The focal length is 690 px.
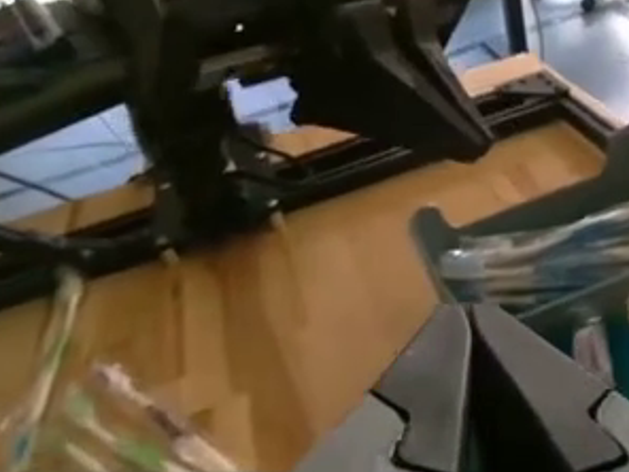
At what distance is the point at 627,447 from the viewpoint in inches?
2.35

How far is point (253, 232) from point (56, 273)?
0.188 m

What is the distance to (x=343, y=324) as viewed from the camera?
536 millimetres

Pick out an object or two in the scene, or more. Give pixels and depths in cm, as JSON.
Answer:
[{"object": "grey bin", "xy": [610, 243], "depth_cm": 43.8}]

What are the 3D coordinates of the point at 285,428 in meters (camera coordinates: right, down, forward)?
(-0.017, 0.128, 0.470)

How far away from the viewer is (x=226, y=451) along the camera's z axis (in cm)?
46.8

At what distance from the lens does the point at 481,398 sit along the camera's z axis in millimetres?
88

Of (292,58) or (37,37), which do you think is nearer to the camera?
(292,58)

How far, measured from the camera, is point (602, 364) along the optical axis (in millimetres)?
342

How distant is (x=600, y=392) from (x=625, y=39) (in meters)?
3.071

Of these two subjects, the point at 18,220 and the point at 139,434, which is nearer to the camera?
the point at 139,434

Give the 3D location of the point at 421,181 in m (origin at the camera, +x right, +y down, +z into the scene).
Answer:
(0.107, -0.053, 0.666)

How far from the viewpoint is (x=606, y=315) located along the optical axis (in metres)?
0.375

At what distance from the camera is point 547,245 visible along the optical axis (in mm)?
462

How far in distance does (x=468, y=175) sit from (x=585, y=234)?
0.712ft

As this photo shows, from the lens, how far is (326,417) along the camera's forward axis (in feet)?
1.527

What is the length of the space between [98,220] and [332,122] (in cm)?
54.3

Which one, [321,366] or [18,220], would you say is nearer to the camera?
[321,366]
